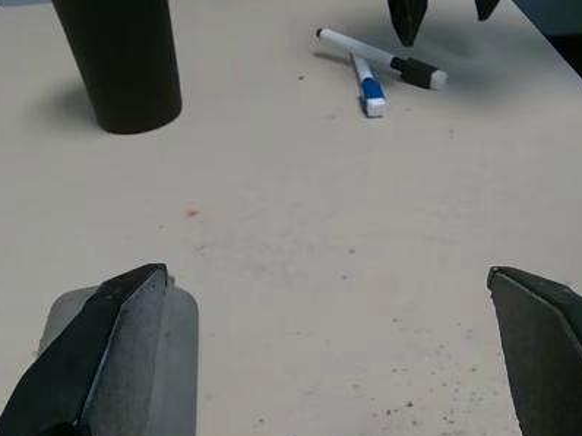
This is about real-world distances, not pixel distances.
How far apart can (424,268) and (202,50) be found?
30.3 cm

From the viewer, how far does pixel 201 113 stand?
0.385 metres

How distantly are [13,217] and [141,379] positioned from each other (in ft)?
0.796

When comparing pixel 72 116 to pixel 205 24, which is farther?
pixel 205 24

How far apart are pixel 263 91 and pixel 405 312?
222 millimetres

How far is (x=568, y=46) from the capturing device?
7.038ft

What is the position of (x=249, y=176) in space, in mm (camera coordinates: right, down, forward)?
(-23, -23, 320)

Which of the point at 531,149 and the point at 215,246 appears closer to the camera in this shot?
the point at 215,246

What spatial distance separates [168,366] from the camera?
0.193 metres

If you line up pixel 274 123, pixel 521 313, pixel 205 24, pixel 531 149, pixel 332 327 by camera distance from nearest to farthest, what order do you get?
pixel 521 313
pixel 332 327
pixel 531 149
pixel 274 123
pixel 205 24

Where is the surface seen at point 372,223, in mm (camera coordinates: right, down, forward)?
(39, 2, 279)

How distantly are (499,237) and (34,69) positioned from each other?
399mm

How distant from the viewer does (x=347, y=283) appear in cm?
24.8

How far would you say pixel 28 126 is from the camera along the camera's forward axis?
1.285 ft

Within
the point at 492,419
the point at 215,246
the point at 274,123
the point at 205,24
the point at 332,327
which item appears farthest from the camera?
the point at 205,24

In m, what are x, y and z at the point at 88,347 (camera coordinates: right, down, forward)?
(-0.031, 0.020, 0.086)

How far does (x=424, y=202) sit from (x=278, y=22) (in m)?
0.286

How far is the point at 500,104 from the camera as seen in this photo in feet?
1.179

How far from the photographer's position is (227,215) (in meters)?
0.293

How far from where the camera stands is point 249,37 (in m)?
0.487

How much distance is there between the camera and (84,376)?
8.0 cm

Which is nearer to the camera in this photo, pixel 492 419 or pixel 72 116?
pixel 492 419

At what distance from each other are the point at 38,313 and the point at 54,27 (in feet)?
1.328
